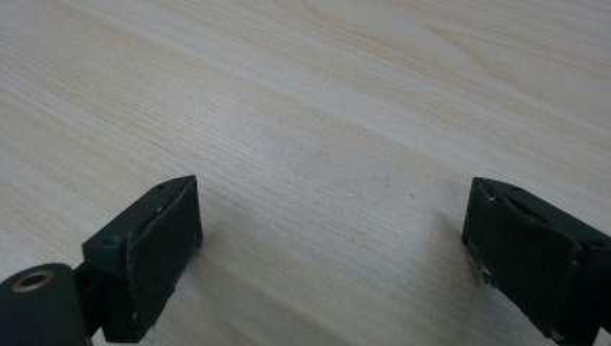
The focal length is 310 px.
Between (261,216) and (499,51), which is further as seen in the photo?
(499,51)

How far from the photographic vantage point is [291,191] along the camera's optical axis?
111 millimetres

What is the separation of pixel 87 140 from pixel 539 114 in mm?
180

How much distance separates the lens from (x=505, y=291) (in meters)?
0.074

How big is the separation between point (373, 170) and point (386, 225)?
0.021 metres

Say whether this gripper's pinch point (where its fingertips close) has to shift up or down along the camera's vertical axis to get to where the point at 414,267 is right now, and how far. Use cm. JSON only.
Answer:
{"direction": "down", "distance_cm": 2.3}

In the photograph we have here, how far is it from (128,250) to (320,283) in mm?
58

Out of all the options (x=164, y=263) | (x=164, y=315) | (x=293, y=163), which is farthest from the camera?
(x=293, y=163)

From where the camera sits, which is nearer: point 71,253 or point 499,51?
point 71,253

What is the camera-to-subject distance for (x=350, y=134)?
0.122 metres

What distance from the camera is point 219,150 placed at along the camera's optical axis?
11.8 centimetres

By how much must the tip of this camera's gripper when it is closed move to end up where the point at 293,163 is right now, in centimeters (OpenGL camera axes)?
(-1.3, 1.0, -0.3)

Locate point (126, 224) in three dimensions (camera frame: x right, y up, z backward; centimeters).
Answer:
(-3.6, -1.0, -6.2)

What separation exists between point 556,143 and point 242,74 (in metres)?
0.129

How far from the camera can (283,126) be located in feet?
0.405

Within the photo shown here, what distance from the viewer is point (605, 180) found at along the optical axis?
4.44 inches

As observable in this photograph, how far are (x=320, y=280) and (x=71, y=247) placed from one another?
82mm

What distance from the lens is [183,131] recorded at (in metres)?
0.122

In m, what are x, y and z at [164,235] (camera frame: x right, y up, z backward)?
(-0.031, -0.014, -0.068)

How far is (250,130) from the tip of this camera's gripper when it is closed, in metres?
0.039

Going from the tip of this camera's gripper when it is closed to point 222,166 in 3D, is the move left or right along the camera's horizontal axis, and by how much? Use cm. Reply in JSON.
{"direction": "left", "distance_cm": 3.9}

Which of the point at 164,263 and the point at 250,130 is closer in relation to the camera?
the point at 164,263

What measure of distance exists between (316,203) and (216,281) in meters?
0.040

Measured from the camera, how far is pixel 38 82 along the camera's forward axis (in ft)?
0.438

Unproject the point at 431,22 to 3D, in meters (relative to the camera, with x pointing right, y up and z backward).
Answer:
(0.062, 0.073, -0.152)

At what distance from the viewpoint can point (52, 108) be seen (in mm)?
127

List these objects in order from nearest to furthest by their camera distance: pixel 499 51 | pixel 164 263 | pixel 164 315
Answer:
pixel 164 263
pixel 164 315
pixel 499 51
